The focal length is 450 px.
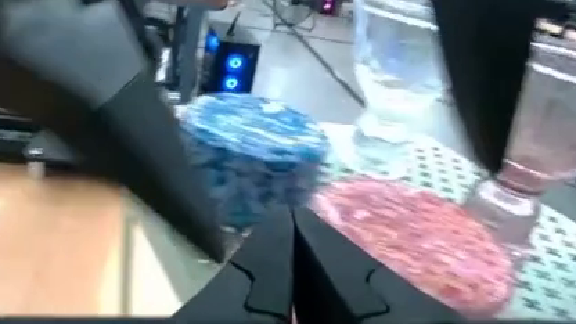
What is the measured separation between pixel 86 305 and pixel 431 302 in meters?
0.28

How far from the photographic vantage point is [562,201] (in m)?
2.74

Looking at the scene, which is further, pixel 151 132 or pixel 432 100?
pixel 432 100

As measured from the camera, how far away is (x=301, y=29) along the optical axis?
187.51 inches

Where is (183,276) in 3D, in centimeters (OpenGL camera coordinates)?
(-3.7, -4.0, -15.5)

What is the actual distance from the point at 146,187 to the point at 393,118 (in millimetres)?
174

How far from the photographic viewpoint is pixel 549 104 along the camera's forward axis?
0.572 feet

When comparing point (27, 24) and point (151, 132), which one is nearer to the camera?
point (27, 24)

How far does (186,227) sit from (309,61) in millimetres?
3942

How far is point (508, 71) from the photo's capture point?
0.357ft

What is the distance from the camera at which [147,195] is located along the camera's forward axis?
0.327 ft

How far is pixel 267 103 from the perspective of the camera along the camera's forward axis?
198 mm

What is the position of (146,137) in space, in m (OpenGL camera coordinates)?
(-0.031, 0.005, -0.096)

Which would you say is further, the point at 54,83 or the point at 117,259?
the point at 117,259

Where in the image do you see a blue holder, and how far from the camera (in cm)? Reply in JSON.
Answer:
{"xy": [254, 146], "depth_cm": 16.5}

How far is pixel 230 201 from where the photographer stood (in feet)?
0.55

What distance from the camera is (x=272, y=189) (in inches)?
6.55

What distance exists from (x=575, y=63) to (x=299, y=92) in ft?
9.98
